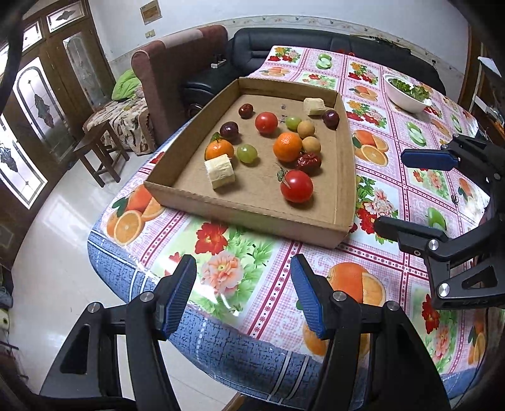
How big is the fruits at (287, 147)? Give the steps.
True span ≈ 3.6 cm
Endpoints: (286, 131), (289, 163)
Span in pixels = √((289 - 286)² + (163 - 131)²) = 32 px
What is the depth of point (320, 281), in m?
0.086
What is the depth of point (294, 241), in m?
0.174
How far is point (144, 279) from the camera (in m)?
0.161
